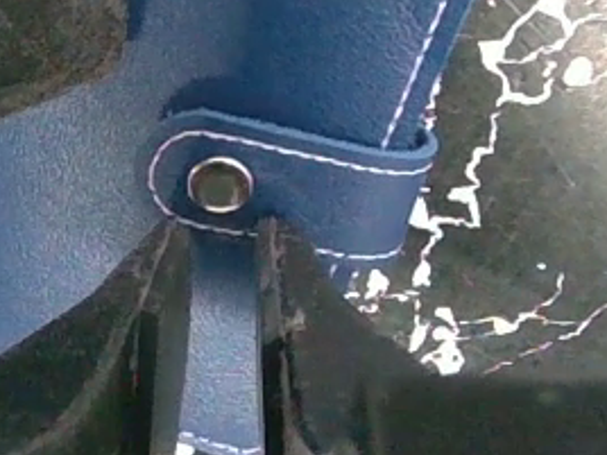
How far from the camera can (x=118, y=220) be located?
6.38 inches

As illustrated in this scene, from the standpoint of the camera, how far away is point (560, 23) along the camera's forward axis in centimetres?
15.2

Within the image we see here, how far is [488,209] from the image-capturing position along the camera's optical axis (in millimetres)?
172

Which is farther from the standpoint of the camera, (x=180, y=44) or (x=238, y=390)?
(x=238, y=390)

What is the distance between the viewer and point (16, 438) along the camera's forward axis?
0.07 m

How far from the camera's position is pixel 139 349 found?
0.322 feet

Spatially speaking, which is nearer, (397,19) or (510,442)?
(510,442)

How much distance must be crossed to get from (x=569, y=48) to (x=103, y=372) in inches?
3.87

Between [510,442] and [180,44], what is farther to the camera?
[180,44]

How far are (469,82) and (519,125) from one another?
11 millimetres

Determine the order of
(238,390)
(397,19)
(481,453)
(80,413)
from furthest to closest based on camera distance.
(238,390) > (397,19) > (80,413) > (481,453)

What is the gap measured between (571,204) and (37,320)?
0.10m

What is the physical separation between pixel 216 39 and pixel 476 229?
0.198ft

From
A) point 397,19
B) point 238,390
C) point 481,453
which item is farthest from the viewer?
point 238,390

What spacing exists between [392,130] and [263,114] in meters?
0.02

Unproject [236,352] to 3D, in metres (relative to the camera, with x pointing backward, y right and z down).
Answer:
(-0.170, -0.011, 0.021)

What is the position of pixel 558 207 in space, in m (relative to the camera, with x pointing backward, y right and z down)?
(-0.170, 0.043, -0.004)

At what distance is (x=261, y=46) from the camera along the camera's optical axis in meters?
0.14

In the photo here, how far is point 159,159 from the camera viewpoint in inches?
5.96

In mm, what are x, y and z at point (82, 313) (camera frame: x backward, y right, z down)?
(-104, -23, 9)

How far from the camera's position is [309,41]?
140mm

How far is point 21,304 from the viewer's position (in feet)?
0.57
